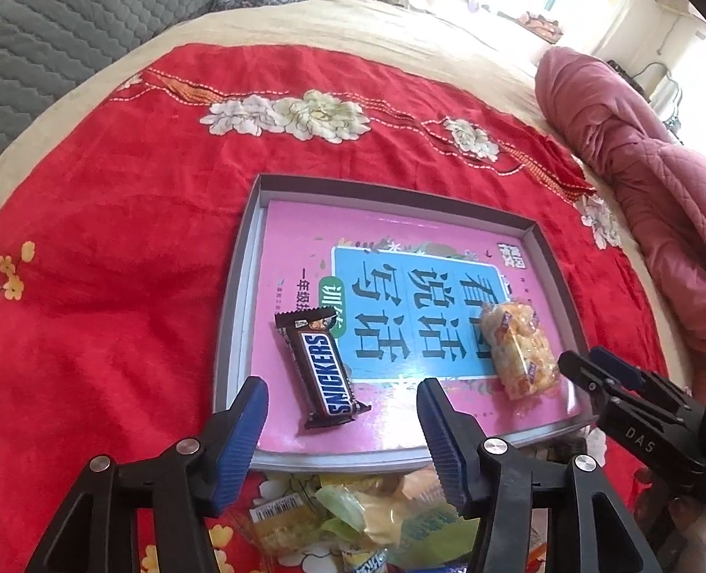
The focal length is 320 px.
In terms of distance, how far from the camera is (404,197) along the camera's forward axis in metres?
0.287

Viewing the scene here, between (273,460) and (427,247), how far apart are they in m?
0.221

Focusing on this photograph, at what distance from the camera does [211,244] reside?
231 millimetres

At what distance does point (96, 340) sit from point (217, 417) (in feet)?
0.540

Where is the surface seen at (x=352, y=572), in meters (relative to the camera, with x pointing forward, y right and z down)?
(0.128, 0.001, 0.163)

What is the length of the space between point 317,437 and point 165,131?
1.168 feet

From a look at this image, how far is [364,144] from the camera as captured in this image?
0.342 m

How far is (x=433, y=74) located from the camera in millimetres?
569

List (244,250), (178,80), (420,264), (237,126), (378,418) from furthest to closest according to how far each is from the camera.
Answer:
1. (178,80)
2. (237,126)
3. (420,264)
4. (244,250)
5. (378,418)

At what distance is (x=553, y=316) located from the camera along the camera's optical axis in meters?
0.281

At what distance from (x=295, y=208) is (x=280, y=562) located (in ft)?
0.893

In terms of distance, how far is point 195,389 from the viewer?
178 millimetres

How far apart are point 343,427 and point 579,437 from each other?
0.667 ft

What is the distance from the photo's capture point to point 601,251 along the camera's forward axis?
1.259 feet

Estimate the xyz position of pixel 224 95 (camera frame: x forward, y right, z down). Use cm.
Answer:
(35.3, -17.2, -26.2)

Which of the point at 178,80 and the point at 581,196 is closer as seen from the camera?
the point at 178,80

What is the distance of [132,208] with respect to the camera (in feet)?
0.727

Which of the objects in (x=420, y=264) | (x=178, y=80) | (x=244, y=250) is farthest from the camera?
(x=178, y=80)

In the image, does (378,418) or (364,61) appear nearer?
(378,418)

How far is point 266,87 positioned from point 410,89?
0.238 m

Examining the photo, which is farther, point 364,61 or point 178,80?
point 364,61

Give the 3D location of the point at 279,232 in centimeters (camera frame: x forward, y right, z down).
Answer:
(25.8, -6.1, -4.5)

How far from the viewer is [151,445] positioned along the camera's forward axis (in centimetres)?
13.9
